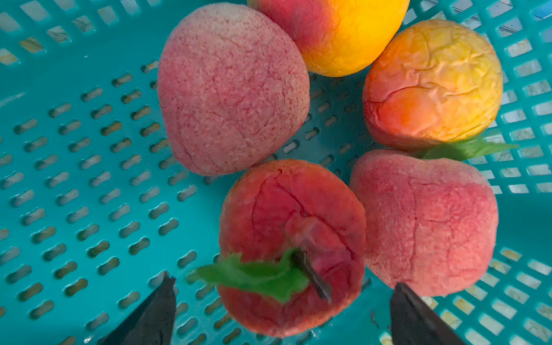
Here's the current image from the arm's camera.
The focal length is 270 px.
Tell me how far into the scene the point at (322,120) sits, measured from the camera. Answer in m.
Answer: 0.164 meters
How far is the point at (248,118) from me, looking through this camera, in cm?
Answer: 10.0 centimeters
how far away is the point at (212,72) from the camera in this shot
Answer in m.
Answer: 0.098 meters
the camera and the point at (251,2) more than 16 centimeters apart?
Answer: nope
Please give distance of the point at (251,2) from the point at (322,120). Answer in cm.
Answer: 7.4 centimeters
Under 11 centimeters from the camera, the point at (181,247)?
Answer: nope
